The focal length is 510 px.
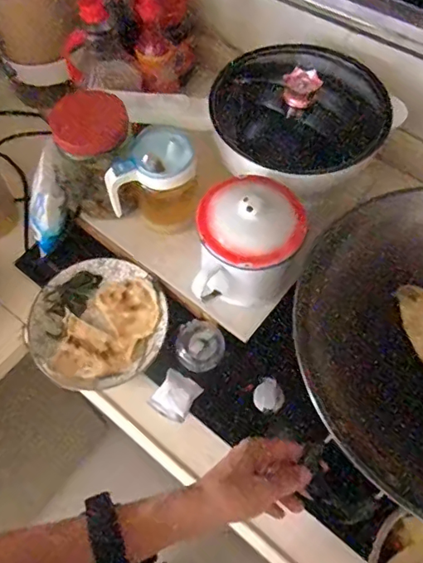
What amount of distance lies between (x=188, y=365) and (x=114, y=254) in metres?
0.18

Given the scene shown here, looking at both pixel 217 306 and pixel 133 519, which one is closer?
pixel 133 519

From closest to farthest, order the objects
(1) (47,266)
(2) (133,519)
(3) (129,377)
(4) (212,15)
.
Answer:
(2) (133,519)
(3) (129,377)
(1) (47,266)
(4) (212,15)

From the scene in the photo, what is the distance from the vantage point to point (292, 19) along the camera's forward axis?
0.88 m

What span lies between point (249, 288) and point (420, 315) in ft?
0.68

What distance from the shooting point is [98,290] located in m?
0.71

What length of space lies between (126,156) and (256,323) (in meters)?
0.27

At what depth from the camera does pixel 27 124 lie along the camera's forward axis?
0.91 m

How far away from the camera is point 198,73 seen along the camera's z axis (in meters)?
0.87

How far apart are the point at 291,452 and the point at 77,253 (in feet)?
1.30

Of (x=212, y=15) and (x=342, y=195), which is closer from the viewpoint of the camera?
(x=342, y=195)

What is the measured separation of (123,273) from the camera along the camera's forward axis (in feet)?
2.32

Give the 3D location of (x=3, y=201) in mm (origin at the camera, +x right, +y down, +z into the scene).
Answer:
(-313, -120, 751)

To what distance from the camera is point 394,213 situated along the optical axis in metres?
0.64

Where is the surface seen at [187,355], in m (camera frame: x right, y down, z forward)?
(-0.031, 0.094, 0.669)

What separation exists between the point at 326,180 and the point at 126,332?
323mm

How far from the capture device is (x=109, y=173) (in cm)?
61.0

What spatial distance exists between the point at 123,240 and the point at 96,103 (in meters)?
0.19

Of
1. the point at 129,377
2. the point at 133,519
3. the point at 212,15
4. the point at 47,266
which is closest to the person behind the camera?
the point at 133,519

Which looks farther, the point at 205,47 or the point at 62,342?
the point at 205,47

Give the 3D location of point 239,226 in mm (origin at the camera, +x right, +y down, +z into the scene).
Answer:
(30, -60, 556)

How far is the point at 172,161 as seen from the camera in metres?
0.61

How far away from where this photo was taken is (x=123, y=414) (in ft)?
2.12
